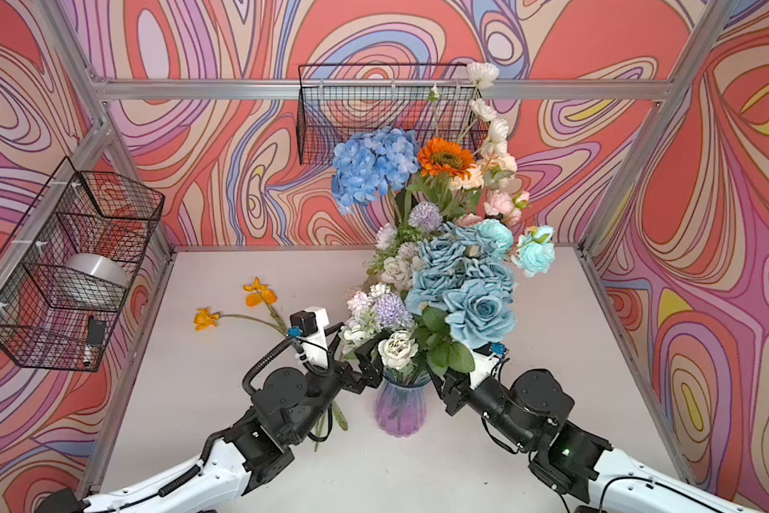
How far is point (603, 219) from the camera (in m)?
1.200
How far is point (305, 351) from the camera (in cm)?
63.5
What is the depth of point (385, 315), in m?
0.691
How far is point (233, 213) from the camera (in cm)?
119.7
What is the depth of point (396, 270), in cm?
81.7
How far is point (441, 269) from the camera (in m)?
0.627
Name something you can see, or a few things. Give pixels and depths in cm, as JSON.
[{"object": "cream pink rose stem", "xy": [499, 170], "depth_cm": 85.5}, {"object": "blue hydrangea stem", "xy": [364, 169], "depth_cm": 72.6}]
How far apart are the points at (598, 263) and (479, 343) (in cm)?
88.0
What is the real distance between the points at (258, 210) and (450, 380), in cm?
75.8
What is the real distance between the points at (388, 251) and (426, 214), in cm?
10.8
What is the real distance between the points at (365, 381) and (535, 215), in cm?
82.7
